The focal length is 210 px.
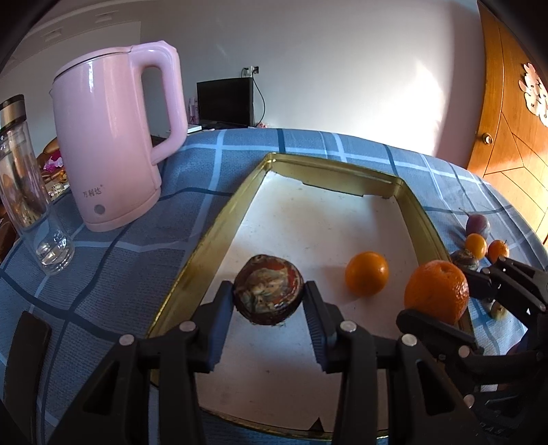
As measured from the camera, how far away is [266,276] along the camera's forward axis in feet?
0.355

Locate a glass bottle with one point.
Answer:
[24,185]

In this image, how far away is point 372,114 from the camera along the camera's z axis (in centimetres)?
104.4

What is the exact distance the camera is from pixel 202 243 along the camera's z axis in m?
0.134

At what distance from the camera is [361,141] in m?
0.340

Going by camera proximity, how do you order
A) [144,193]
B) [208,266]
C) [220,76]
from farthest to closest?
[220,76], [144,193], [208,266]

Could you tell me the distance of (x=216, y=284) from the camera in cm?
16.0

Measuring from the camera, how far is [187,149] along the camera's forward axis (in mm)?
313

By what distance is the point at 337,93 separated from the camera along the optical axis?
110.5cm

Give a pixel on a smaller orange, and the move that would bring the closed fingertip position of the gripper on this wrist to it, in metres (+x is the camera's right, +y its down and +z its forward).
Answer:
(366, 273), offset (0.072, -0.006, 0.008)

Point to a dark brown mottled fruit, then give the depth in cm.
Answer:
[268, 288], 10.4 cm

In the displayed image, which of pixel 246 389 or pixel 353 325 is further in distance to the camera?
pixel 246 389

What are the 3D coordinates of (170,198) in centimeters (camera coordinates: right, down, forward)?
(-13.5, -4.9, 26.5)

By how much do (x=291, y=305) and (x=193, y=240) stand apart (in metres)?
0.134

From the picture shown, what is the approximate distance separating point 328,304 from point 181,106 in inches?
10.41

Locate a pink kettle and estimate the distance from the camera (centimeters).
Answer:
(113, 137), 17.0 centimeters

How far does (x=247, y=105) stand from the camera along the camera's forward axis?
56.83 inches

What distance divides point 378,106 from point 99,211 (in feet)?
4.641

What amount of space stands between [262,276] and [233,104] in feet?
6.032

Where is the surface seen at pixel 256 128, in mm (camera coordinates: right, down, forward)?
(-22, -192, 348)

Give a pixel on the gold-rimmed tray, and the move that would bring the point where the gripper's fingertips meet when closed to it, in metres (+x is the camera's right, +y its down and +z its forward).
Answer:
(219, 226), offset (-0.038, -0.041, 0.030)

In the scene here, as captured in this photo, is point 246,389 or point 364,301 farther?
point 364,301

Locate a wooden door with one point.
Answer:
(514,120)
